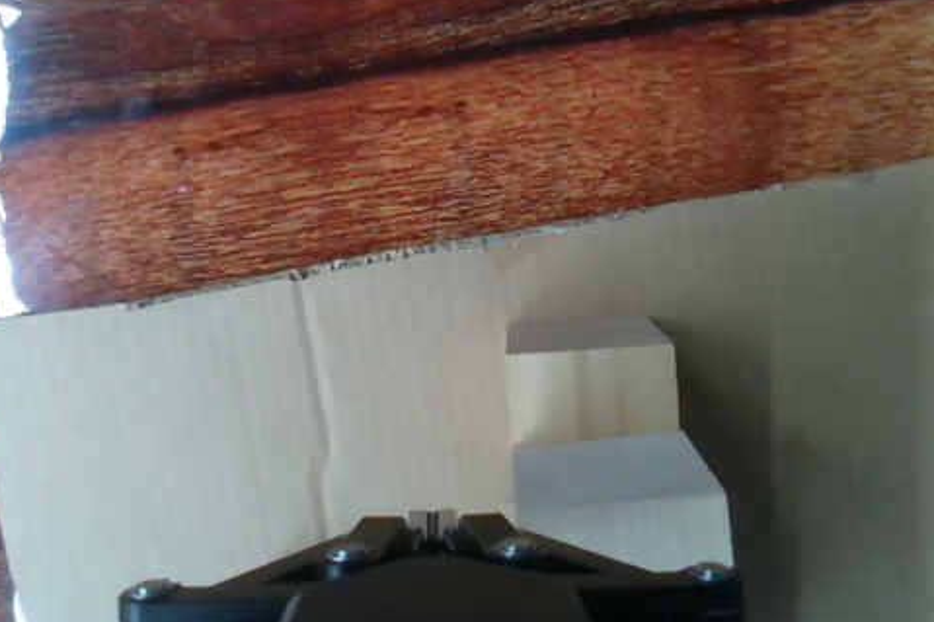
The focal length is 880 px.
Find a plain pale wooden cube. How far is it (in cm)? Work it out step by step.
Location: (591, 369)
Edge pixels: (508, 386), (675, 376)
Apparent span = sqrt((675 - 508)**2 + (386 - 376)**2) = 167 px
True span ~ 5.7 cm
Distance = focal length * true span / apparent span = 880 * 5.7 / 167 = 30.0 cm
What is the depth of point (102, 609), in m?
0.389
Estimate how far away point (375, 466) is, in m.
0.374
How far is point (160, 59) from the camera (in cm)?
36.7
